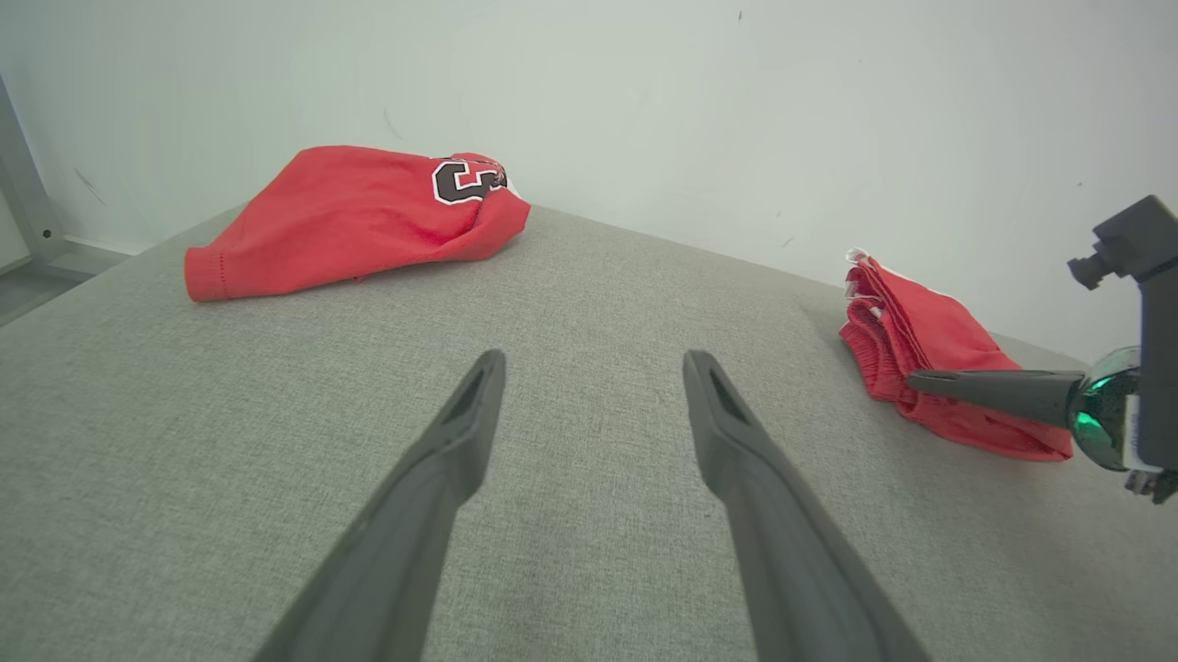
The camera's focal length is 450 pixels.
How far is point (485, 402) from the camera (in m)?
0.089
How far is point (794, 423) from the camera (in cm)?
26.3
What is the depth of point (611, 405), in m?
0.242
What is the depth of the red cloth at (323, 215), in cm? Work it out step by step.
Physical size ≈ 18.7 cm
Edges: (222, 233), (506, 185)
Size in pixels = √((506 - 222)² + (233 - 185)²) = 288 px
Distance = focal length × physical size / size in pixels = 450 × 18.7 / 288 = 29.2 cm
